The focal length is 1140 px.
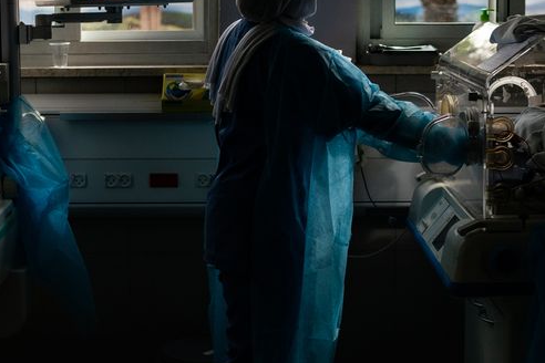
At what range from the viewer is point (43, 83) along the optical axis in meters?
3.48

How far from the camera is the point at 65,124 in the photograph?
10.7 ft

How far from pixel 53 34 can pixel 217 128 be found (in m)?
1.00

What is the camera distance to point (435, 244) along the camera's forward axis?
2.73 meters

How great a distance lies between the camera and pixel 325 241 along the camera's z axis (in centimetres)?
267

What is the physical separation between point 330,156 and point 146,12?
1.18m

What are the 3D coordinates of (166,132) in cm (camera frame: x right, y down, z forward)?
(-30, -14, 326)

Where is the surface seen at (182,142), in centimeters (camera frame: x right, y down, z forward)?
(-26, -11, 327)

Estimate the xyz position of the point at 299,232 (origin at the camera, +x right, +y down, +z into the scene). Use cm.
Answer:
(6, 12, 261)

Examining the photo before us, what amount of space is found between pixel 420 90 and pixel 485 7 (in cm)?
42

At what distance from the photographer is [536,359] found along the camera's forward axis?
245 centimetres

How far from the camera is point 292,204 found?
2595 mm

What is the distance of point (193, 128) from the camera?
3.26 meters

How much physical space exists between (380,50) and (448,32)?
272 millimetres

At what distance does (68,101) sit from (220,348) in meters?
0.96

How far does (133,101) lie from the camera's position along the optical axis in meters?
3.35

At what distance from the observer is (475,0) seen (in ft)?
11.9

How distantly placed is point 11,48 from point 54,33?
63cm
